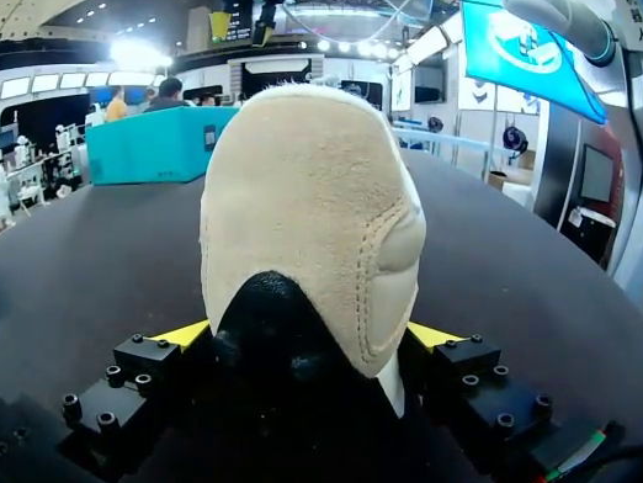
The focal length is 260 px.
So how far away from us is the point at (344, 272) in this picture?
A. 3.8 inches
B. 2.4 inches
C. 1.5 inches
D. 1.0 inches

B. 2.4 inches

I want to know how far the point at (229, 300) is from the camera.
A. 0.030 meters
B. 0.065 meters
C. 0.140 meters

B. 0.065 meters

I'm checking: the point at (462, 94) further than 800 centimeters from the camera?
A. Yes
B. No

B. No

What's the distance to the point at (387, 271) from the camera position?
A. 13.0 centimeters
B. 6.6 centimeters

B. 6.6 centimeters

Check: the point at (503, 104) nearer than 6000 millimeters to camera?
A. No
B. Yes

B. Yes

